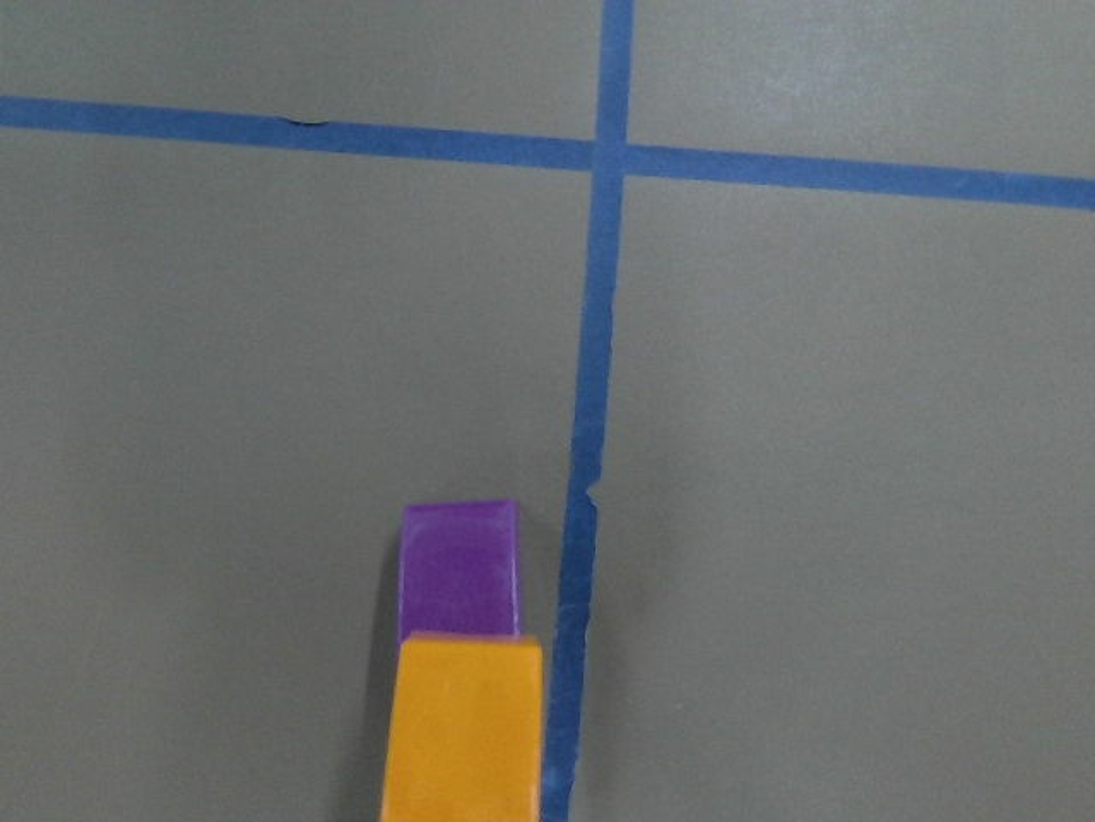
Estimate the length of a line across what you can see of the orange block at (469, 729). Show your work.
Physical size ≈ 3.2 cm
Edge pixels: (390, 727), (540, 732)
Size in pixels = √((540 − 390)² + (732 − 727)²) = 150 px
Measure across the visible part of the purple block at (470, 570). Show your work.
Physical size ≈ 3.0 cm
Edge pixels: (401, 571), (518, 570)
Size in pixels = √((518 − 401)² + (571 − 570)²) = 117 px
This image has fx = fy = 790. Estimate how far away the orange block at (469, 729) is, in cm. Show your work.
Depth = focal length × physical size ÷ size in pixels = 790 × 3.2 ÷ 150 = 16.9 cm
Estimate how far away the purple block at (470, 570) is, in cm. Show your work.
Depth = focal length × physical size ÷ size in pixels = 790 × 3.0 ÷ 117 = 20.3 cm
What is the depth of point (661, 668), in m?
0.229
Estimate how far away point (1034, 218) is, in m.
0.246
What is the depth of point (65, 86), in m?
0.249
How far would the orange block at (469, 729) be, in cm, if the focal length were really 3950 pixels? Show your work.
Depth = focal length × physical size ÷ size in pixels = 3950 × 3.2 ÷ 150 = 84.3 cm
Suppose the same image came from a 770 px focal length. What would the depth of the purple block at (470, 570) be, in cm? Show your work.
Depth = focal length × physical size ÷ size in pixels = 770 × 3.0 ÷ 117 = 19.7 cm
